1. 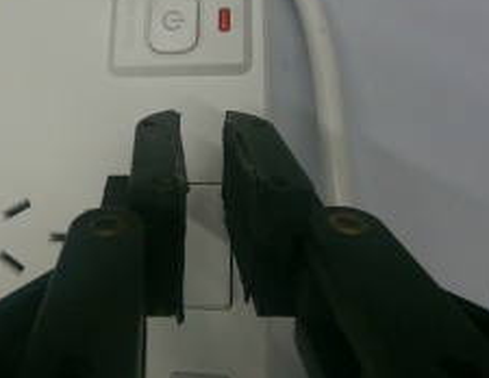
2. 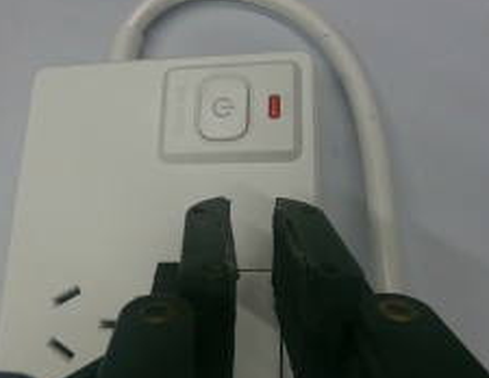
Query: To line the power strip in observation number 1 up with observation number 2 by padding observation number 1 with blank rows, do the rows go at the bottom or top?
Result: top
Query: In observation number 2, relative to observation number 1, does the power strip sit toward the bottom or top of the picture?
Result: bottom
